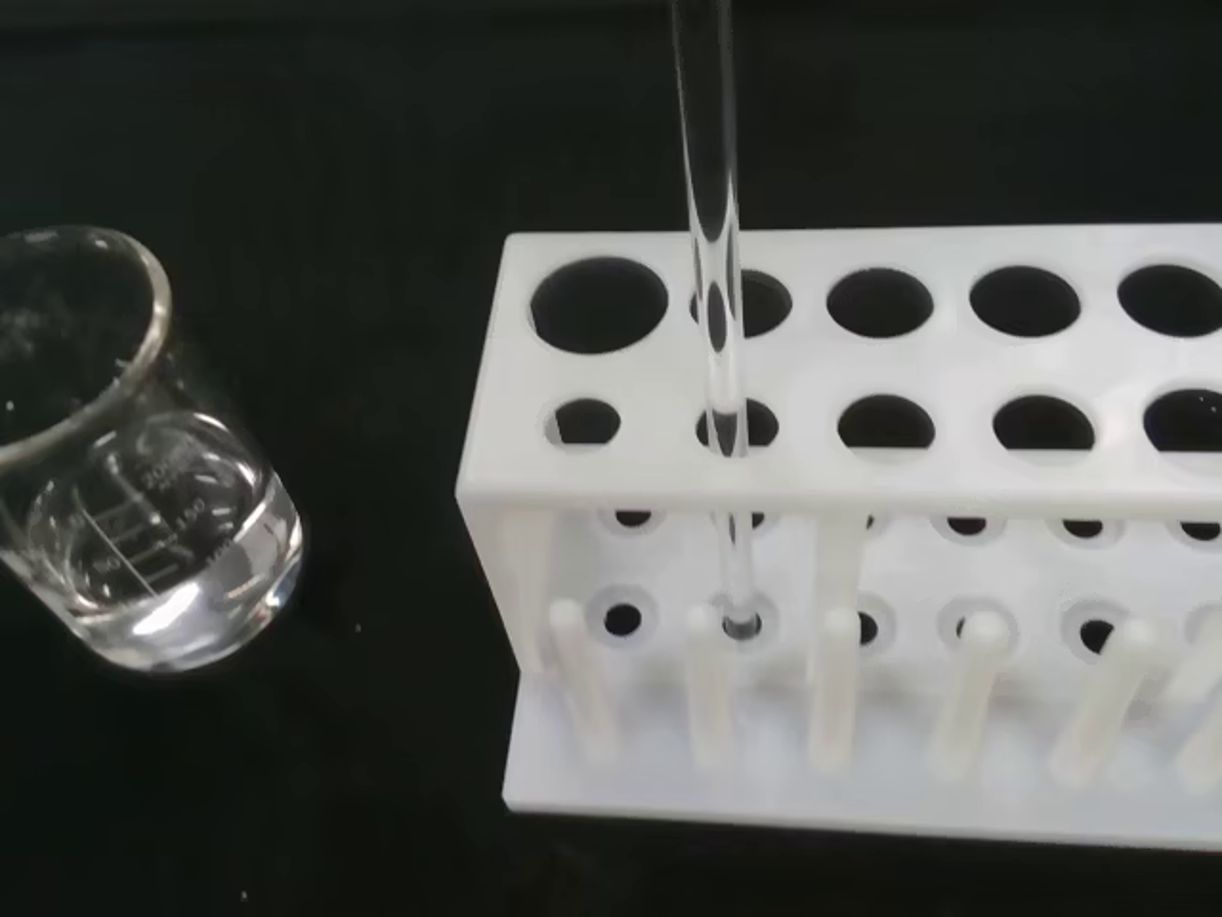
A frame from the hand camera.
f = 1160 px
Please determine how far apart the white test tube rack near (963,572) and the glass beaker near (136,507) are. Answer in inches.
7.8 in or so.
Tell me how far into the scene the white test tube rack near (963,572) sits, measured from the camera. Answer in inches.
It's about 11.7 in away.
